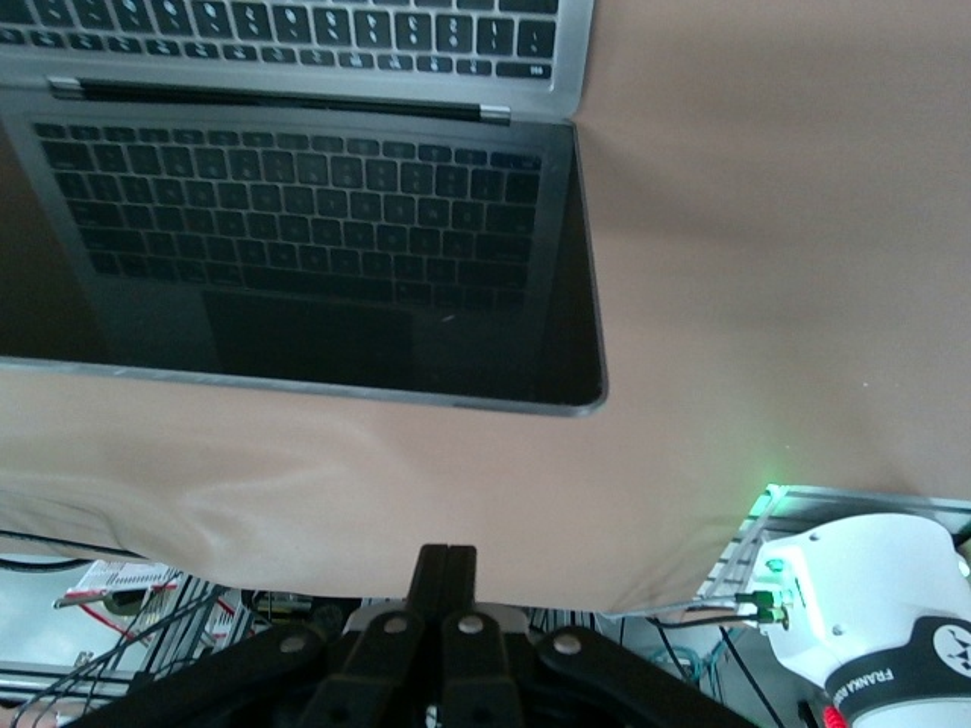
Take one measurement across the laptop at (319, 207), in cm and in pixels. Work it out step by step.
Actual size ≈ 19.7 cm
Edge pixels: (40, 207), (583, 207)
Apparent size = 583 − 40 = 543 px
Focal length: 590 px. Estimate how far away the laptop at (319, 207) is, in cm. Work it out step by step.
Distance = focal length × actual size / apparent size = 590 × 19.7 / 543 = 21.4 cm
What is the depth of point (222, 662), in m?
0.104
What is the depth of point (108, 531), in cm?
61.1
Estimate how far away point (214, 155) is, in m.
0.247
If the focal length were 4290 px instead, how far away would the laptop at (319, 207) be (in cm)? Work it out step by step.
Distance = focal length × actual size / apparent size = 4290 × 19.7 / 543 = 155.6 cm
